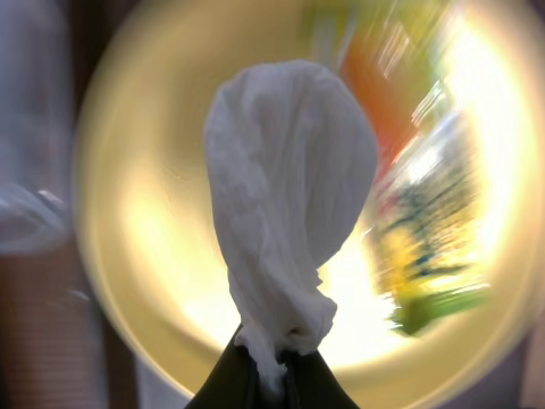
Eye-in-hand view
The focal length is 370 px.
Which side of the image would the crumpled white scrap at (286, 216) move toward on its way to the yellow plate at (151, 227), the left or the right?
left
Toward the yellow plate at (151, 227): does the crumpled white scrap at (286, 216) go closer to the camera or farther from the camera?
farther
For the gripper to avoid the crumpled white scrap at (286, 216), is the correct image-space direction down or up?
down
